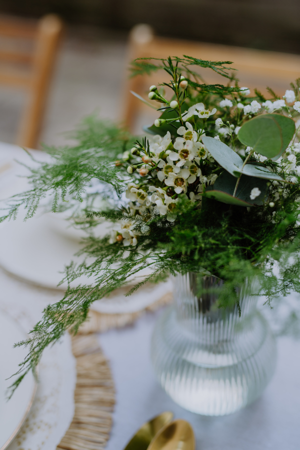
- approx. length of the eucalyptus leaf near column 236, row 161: 6.9 centimeters
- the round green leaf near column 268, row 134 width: 4.1 centimeters
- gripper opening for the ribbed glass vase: 11.7 centimeters
